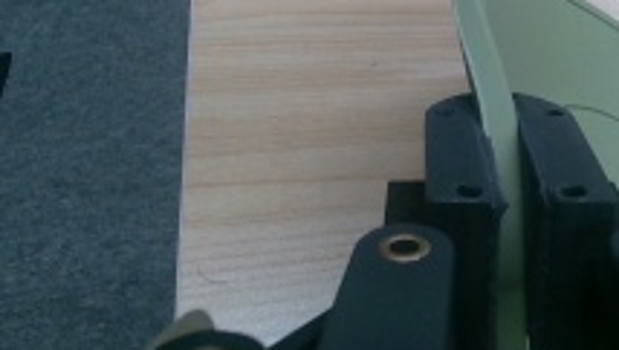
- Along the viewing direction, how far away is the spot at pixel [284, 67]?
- About 0.202 metres.
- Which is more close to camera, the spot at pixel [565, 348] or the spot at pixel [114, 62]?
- the spot at pixel [565, 348]
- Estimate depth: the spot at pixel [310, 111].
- The camera is 0.193 metres from the spot at pixel [310, 111].
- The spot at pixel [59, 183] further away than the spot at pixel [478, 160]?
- yes
